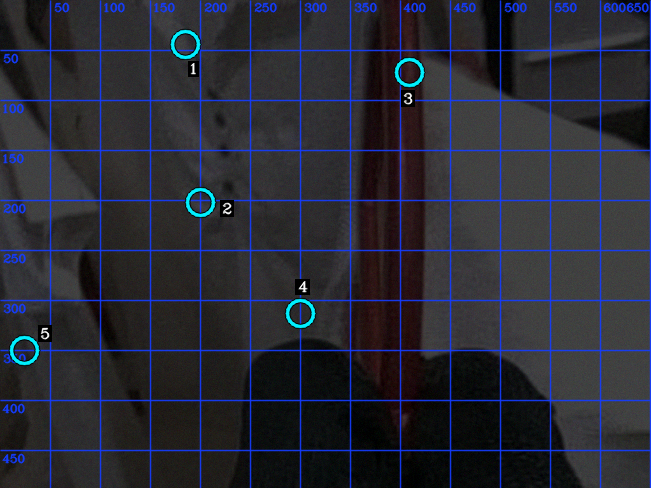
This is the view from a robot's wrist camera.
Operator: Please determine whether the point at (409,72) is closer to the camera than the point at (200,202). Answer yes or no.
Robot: Yes.
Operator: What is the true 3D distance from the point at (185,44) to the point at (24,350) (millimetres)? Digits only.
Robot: 246
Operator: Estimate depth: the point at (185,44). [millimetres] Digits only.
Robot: 634
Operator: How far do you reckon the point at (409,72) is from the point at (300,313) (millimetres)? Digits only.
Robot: 610
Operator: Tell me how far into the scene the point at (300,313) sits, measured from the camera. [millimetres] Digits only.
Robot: 708
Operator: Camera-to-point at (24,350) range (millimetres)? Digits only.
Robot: 612
